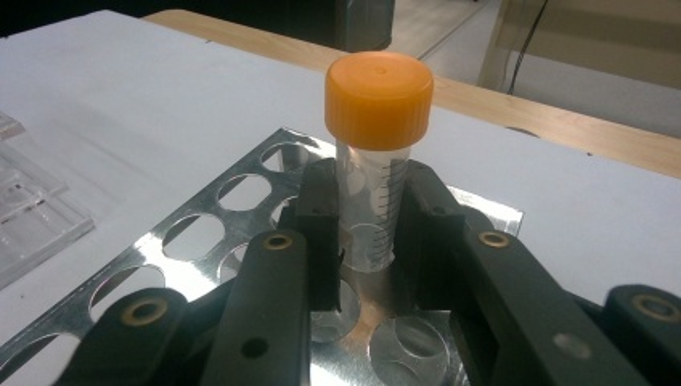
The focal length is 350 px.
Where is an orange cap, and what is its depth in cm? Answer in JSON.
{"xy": [379, 82], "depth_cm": 5.7}
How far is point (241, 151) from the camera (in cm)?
25.7
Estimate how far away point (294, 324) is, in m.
0.05
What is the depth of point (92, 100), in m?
0.31
